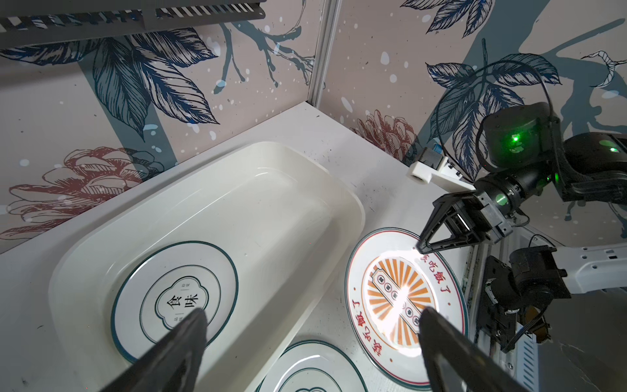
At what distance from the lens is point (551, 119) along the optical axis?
0.262m

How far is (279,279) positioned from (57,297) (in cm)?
30.8

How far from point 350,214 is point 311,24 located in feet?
1.916

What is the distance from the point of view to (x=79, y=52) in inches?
13.46

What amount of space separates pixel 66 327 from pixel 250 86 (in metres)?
0.595

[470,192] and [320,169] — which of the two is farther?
[320,169]

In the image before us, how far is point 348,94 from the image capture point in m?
0.818

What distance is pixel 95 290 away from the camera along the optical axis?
0.346 metres

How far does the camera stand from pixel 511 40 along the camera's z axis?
1.623ft

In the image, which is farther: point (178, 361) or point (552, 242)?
point (552, 242)

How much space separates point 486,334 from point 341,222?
0.360 meters

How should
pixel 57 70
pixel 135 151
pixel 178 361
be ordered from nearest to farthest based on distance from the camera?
pixel 178 361, pixel 57 70, pixel 135 151

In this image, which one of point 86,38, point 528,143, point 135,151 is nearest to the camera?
point 86,38

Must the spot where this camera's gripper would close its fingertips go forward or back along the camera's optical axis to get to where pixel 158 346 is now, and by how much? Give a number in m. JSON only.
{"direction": "back", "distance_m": 0.023}

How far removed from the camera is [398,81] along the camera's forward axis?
687 mm

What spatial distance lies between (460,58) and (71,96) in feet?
2.693

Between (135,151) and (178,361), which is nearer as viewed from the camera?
(178,361)

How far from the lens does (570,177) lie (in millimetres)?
279

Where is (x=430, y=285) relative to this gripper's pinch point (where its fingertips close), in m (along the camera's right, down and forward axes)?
(0.176, 0.078, 0.230)

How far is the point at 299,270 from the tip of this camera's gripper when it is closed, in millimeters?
375

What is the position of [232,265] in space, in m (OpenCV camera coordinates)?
(-0.151, 0.130, 0.416)

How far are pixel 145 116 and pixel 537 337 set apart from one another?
3.062 ft

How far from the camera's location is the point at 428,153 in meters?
0.334

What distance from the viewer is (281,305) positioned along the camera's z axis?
1.340 ft

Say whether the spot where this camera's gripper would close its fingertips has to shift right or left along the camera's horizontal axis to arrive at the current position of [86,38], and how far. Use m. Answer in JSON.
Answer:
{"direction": "left", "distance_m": 0.238}

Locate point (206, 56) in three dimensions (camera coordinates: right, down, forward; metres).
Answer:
(-0.240, -0.286, 0.501)

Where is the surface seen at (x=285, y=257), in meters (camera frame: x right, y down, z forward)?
(-0.055, 0.130, 0.466)
